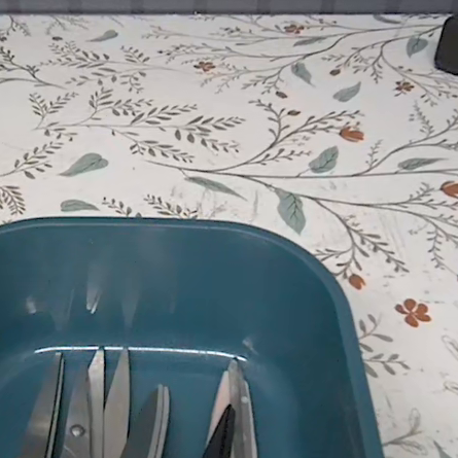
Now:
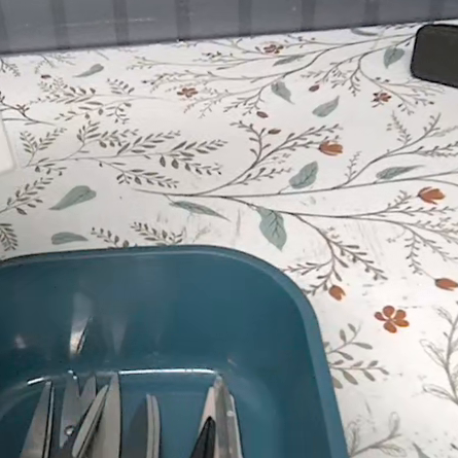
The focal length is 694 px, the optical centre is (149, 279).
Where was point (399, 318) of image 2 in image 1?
[421, 312]
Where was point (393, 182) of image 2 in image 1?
[416, 174]
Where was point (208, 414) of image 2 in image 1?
[224, 398]
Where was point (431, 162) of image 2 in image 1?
[454, 155]
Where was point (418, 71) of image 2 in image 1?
[442, 63]
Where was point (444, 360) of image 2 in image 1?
out of view
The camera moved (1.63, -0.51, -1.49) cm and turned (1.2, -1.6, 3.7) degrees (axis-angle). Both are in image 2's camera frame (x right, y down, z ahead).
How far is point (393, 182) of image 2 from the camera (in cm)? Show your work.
Same point in image 1: (416, 174)
Lens distortion: small, but non-square pixels can throw off triangulation
Depth ≈ 43.5 cm
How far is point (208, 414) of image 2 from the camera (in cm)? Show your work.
Same point in image 1: (224, 398)
Lens distortion: small, but non-square pixels can throw off triangulation
Depth ≈ 31.0 cm
